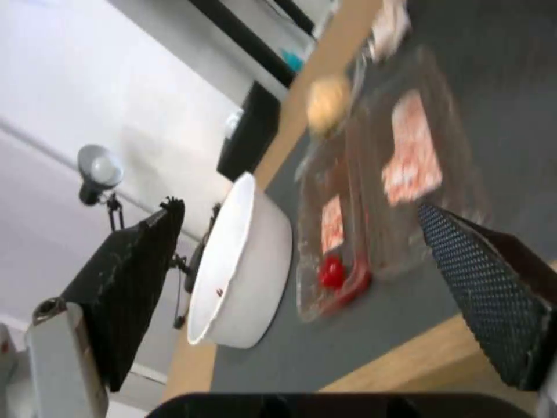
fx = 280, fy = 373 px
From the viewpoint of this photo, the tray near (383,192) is 31 cm away.
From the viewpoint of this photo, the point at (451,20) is 32 cm away.
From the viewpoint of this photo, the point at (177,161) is 101 cm away.
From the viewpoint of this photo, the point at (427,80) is 32 cm away.
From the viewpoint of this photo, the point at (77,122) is 95 cm away.
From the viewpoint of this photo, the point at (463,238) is 9 cm away.
